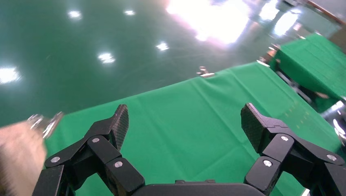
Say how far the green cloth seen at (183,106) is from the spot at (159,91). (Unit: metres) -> 0.106
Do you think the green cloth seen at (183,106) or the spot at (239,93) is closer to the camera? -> green cloth seen at (183,106)
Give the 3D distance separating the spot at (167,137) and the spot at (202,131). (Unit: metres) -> 0.132
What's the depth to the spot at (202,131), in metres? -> 0.619
